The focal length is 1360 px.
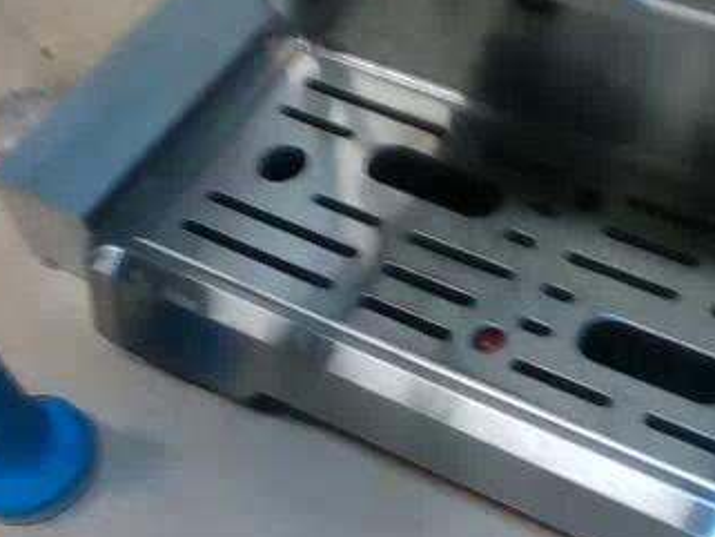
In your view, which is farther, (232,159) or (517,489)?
(232,159)

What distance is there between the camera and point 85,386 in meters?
0.540

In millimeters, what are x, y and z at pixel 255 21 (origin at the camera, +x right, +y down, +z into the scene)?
(-42, -101, 579)

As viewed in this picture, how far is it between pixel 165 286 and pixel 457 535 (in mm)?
137

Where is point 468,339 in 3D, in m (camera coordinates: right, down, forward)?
(0.037, 0.024, 0.456)

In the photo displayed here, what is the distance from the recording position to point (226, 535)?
48.7cm

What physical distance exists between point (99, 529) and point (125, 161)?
0.143 m

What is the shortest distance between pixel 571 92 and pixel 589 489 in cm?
14.5

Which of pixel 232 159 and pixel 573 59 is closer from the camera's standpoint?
pixel 573 59

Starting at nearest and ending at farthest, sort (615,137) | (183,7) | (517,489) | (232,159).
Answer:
(517,489) < (615,137) < (232,159) < (183,7)

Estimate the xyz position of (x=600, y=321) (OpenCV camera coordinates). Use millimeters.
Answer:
(82, 18, 454)

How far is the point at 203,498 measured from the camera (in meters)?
0.498

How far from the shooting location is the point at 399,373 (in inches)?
17.77

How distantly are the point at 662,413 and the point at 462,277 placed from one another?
0.088 meters

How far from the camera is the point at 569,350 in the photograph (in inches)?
17.57

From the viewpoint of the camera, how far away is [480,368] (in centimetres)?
44.7

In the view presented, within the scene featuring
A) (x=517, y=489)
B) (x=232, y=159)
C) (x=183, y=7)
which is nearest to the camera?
(x=517, y=489)

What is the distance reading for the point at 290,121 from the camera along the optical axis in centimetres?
53.5

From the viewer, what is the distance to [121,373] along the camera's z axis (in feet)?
1.777

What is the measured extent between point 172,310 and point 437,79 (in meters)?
0.132

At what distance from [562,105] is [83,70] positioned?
26.4 cm

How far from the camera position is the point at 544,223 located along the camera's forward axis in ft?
1.585

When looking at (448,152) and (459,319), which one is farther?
(448,152)
